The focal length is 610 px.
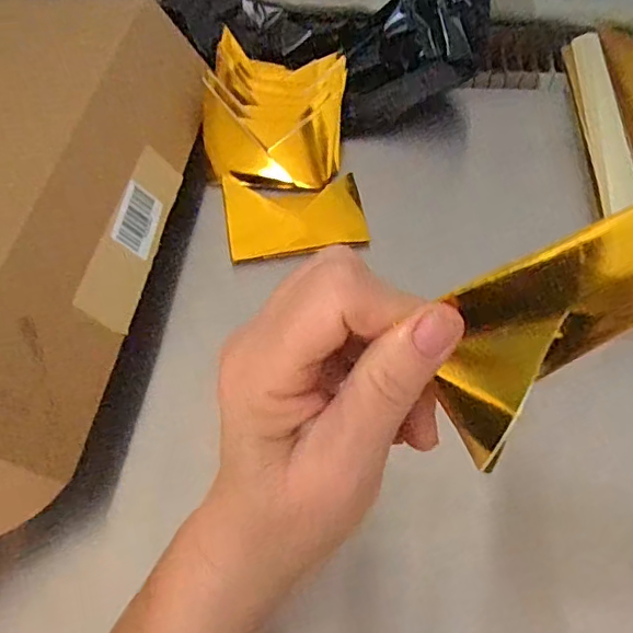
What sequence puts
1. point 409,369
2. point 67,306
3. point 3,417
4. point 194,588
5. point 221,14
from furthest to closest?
point 221,14 → point 67,306 → point 3,417 → point 194,588 → point 409,369

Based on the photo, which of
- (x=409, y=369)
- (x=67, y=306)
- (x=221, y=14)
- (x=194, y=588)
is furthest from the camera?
(x=221, y=14)

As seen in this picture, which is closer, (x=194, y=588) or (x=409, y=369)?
(x=409, y=369)

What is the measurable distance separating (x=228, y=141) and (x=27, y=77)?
13.9cm

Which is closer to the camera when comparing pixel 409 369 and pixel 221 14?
pixel 409 369

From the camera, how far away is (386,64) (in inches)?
20.40

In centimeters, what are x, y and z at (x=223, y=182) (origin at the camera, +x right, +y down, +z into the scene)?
(-6.9, -10.0, 45.7)

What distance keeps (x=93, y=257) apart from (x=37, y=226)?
0.121 ft

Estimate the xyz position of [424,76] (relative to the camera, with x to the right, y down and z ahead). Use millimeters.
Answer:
(93, -206, 527)

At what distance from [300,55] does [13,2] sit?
222 mm

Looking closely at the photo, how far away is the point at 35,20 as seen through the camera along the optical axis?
1.465ft

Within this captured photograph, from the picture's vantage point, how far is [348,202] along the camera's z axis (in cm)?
45.4

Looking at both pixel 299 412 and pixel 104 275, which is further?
pixel 104 275

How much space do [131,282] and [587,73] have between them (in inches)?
15.36

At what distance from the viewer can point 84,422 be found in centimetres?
34.6

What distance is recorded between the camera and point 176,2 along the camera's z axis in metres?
0.520

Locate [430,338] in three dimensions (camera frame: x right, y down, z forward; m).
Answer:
(0.035, 0.007, 0.185)

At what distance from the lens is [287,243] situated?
17.10 inches

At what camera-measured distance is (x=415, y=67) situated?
52.4cm

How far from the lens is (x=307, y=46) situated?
50.6 centimetres

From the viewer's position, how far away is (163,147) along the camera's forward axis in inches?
17.20

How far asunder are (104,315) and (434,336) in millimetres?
244

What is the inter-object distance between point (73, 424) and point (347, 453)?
0.691 ft
